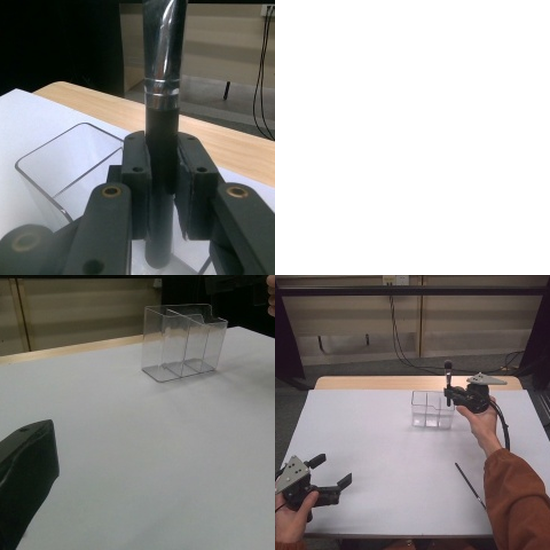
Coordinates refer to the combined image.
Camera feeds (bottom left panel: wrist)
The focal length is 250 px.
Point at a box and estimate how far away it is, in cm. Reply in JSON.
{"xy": [183, 340], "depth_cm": 36.5}
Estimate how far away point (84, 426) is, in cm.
28.2
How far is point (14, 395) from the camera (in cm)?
32.4
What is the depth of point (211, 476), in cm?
23.6
